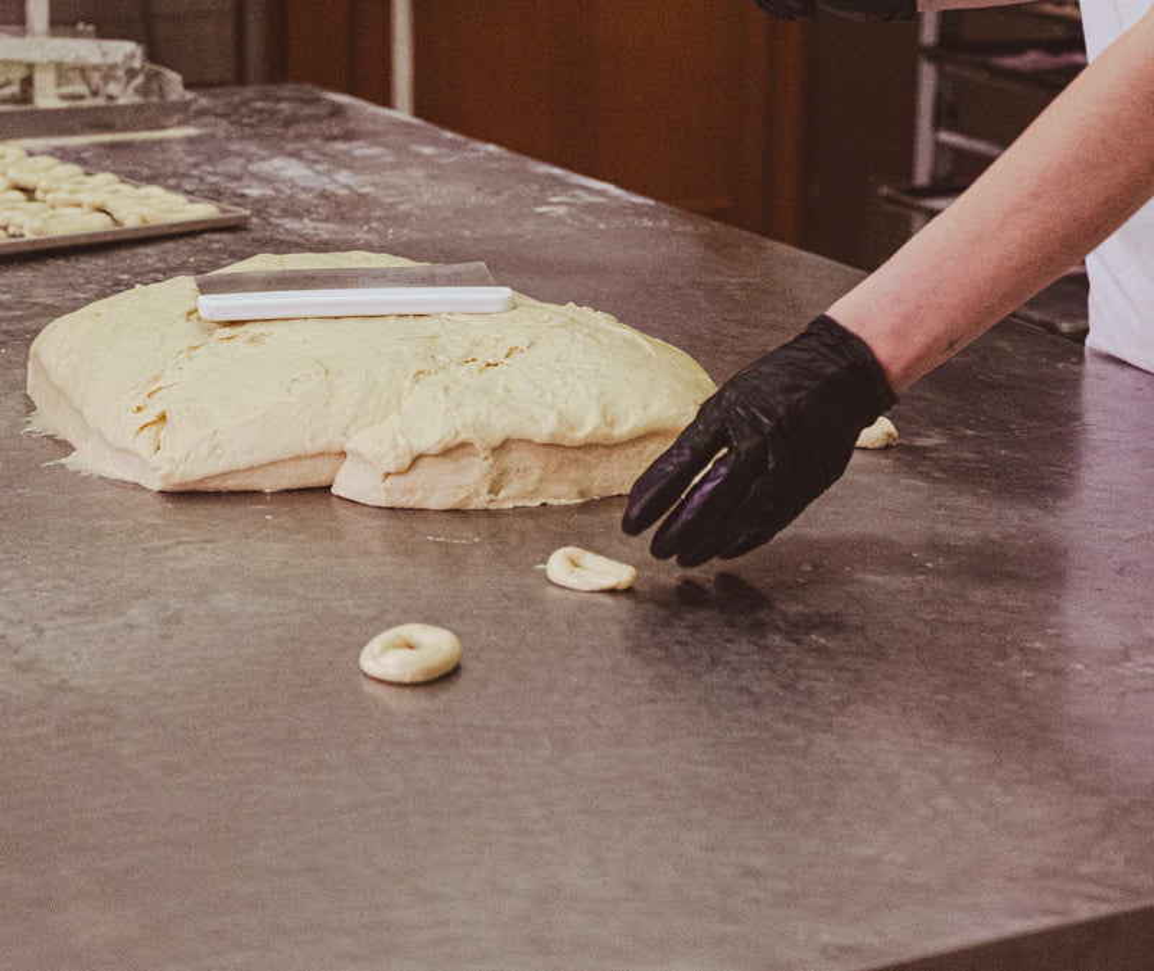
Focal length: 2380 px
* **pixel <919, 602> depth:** 1.3 m
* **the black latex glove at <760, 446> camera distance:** 1.3 m
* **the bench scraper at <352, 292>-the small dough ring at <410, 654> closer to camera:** The small dough ring
